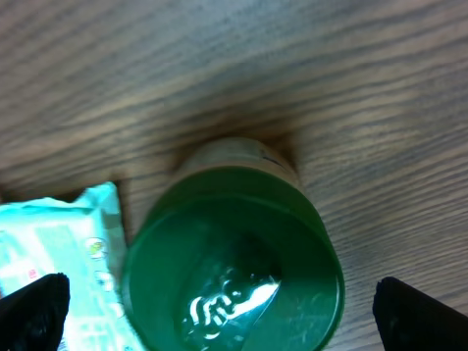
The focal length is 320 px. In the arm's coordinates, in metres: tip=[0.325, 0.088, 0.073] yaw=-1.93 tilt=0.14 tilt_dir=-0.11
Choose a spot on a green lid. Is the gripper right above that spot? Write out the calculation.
Green lid: at (234, 282)
Spot straight below the gripper: (223, 292)
Gap right in the image ≈ 0.003 m
Gap up in the image ≈ 0.006 m
Image right, in the arm's axes = (cos(yaw), sin(yaw)) = (cos(-1.93), sin(-1.93)) = (-0.352, -0.936)
Image up, in the arm's axes = (-sin(yaw), cos(yaw)) = (0.936, -0.352)
Move = gap right · image right + gap up · image up = 0.003 · (-0.352, -0.936) + 0.006 · (0.936, -0.352) = (0.005, -0.005) m
Target = tip + move = (0.325, 0.088) + (0.005, -0.005) = (0.330, 0.083) m
Length of the move = √(0.005² + (-0.005)²) = 0.007 m
Lined up (within 0.02 m)? 0.007 < 0.02, so yes
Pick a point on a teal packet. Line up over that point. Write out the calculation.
Teal packet: at (46, 235)
Spot straight below the gripper: (223, 292)
Gap right in the image ≈ -0.088 m
Gap up in the image ≈ -0.012 m (measured parallel to the ground, though from here the point appears above the landing spot)
Image right, in the arm's axes = (cos(yaw), sin(yaw)) = (cos(-1.93), sin(-1.93)) = (-0.352, -0.936)
Image up, in the arm's axes = (-sin(yaw), cos(yaw)) = (0.936, -0.352)
Move = gap right · image right + gap up · image up = -0.088 · (-0.352, -0.936) + (-0.012) · (0.936, -0.352) = (0.020, 0.087) m
Target = tip + move = (0.325, 0.088) + (0.020, 0.087) = (0.345, 0.175) m
Length of the move = √(0.020² + 0.087²) = 0.089 m
Lined up before moving (within 0.02 m)? 0.089 ≥ 0.02, so no
